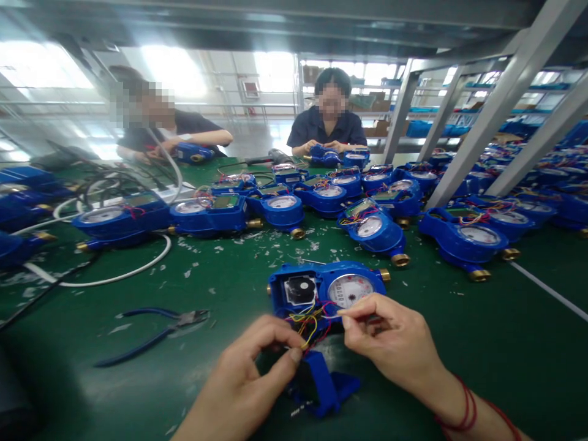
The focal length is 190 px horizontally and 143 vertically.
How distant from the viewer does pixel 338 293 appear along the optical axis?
244 millimetres

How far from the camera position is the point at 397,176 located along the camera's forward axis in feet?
1.864

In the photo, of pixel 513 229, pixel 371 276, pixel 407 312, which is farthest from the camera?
pixel 513 229

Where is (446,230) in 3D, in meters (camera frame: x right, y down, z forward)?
(0.283, 0.025, 0.312)

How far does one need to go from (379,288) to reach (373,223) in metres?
0.172

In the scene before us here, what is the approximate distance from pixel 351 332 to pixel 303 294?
3.90 inches

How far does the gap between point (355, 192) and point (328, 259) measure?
0.864 feet

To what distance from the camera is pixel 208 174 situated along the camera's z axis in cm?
83.2

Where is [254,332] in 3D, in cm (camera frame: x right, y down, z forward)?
(-3.7, 14.4, 19.4)

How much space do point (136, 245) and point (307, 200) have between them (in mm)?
406

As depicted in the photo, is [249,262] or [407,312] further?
[249,262]

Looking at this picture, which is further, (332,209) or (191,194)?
(191,194)

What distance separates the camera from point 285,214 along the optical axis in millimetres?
411

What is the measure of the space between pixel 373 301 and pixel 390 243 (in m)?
0.188

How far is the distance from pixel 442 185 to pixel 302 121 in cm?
95.4

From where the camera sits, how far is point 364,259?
0.372m

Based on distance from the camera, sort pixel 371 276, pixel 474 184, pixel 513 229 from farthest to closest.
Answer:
pixel 474 184 > pixel 513 229 > pixel 371 276

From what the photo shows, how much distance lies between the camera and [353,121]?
3.386 feet

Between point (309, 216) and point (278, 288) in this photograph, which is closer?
point (278, 288)

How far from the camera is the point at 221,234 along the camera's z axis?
0.492m

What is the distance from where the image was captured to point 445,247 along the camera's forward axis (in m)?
0.316

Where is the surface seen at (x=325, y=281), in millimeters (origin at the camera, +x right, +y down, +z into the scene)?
(41, 102, 236)

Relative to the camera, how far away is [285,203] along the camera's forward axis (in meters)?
0.434
